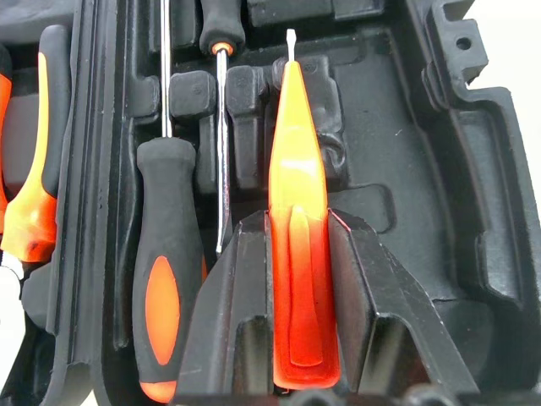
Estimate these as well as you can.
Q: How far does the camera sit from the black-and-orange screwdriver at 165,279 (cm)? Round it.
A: 11 cm.
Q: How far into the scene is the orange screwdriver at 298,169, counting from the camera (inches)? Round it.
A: 4 in.
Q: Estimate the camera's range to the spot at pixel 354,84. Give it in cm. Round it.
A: 14 cm.
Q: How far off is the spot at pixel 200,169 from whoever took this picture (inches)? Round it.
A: 5 in.
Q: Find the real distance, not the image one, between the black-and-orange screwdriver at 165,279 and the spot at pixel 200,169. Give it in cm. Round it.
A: 4 cm.
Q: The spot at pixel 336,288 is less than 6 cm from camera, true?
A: No.
